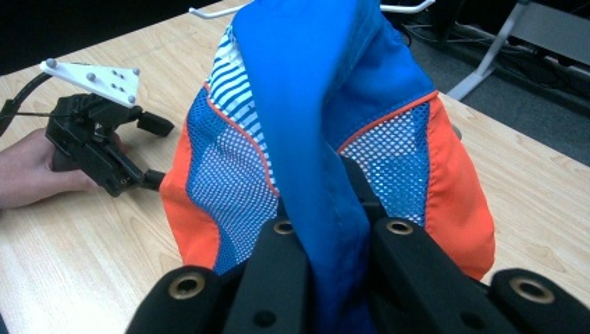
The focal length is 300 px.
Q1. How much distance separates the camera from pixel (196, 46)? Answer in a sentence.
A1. The estimated depth of pixel (196, 46) from the camera is 55.0 cm.

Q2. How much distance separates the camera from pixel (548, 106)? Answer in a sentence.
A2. The estimated depth of pixel (548, 106) from the camera is 145.5 cm.

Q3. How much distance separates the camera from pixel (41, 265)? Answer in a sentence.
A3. The estimated depth of pixel (41, 265) from the camera is 29.2 cm.

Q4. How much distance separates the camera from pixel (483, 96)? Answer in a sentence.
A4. The estimated depth of pixel (483, 96) from the camera is 147.5 cm.

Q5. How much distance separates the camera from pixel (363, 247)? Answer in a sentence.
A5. The estimated depth of pixel (363, 247) from the camera is 7.4 cm.

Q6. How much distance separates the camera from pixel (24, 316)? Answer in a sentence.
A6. The estimated depth of pixel (24, 316) from the camera is 26.5 cm.

